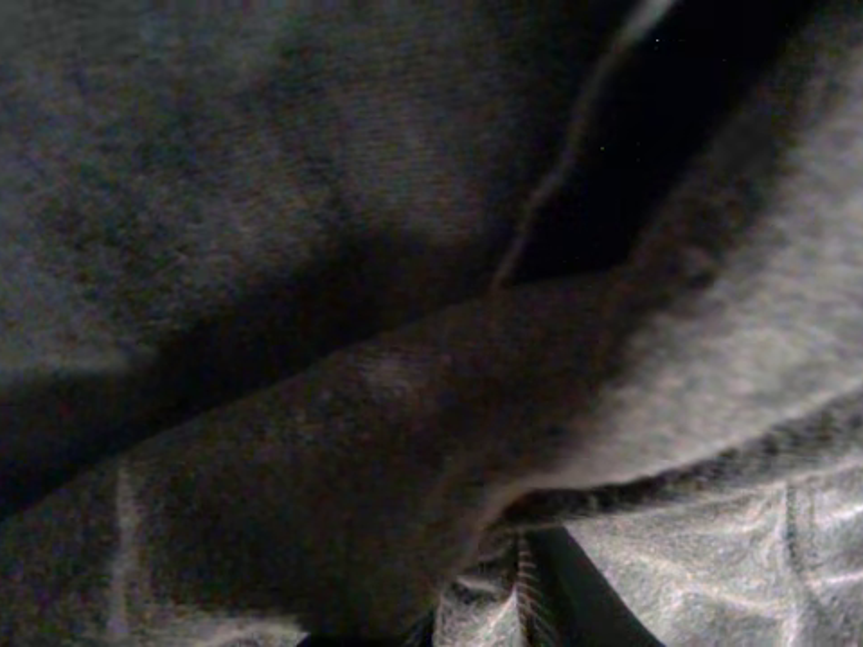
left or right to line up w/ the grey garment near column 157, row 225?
Easy: left.
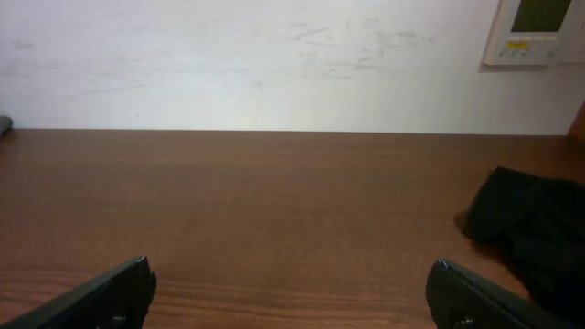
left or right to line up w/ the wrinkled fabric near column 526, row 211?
Easy: right.
